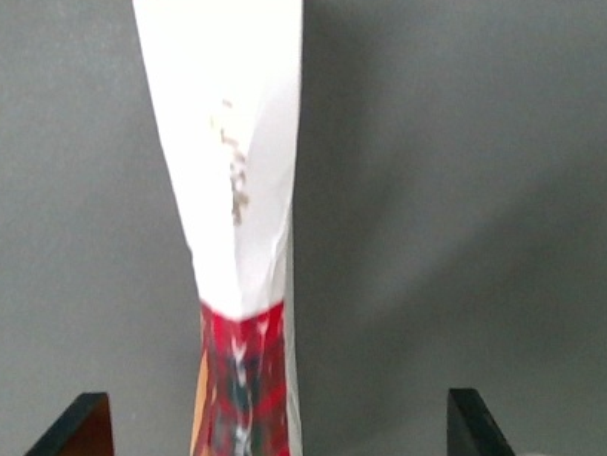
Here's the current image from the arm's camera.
what is distance of the spot at column 520, row 147 to the camera
(A) 142 millimetres (B) 239 millimetres
(B)
How far from the camera would you say the spot at column 592, row 184 is?
(A) 518 millimetres (B) 243 millimetres
(B)
Which one is closer up, the spot at column 483, row 394 or the spot at column 581, row 18?
(A) the spot at column 483, row 394 (B) the spot at column 581, row 18
(B)
Compute the depth of the spot at column 158, row 89 in camera coordinates.
(A) 133 millimetres (B) 1328 millimetres (C) 616 millimetres (D) 286 millimetres
(A)
camera to the spot at column 598, row 358 distance pls
(A) 262 millimetres (B) 173 millimetres
(A)
How far does the spot at column 589, row 259 lie from the point of view of this shot?
(A) 862 millimetres (B) 465 millimetres (C) 251 millimetres
(C)
Give me the direct distance from the spot at column 592, row 184 to the spot at column 581, row 18.
(A) 69 millimetres (B) 45 millimetres (C) 106 millimetres (D) 161 millimetres
(A)
